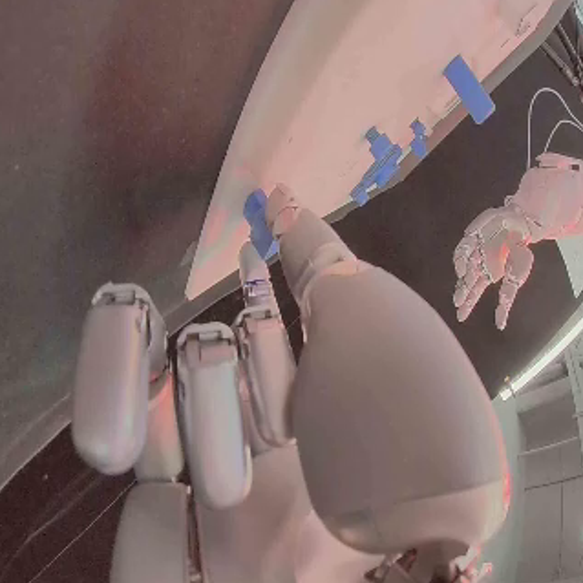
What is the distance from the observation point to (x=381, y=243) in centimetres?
92.3

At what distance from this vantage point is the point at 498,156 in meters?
0.527

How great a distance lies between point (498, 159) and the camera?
1.739 feet

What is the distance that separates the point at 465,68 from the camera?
0.306 feet

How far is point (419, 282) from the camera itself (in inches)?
35.84

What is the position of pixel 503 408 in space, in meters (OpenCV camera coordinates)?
(2.047, 0.929, 1.720)

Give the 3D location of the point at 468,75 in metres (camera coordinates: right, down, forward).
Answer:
(0.095, -0.098, 0.094)

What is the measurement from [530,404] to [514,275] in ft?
9.695

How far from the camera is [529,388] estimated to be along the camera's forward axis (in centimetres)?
182.3

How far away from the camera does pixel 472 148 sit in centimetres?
55.8

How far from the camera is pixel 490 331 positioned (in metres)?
0.865

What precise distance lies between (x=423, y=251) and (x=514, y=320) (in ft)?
1.786

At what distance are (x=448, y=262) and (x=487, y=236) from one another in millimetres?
680

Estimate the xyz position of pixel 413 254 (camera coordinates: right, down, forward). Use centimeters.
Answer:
(48.5, -12.0, 89.6)

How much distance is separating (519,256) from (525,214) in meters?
0.057

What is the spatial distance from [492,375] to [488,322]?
236 mm

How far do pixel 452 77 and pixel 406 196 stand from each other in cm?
83.6

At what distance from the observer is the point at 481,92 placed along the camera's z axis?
0.093 meters

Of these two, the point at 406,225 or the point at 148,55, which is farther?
the point at 406,225
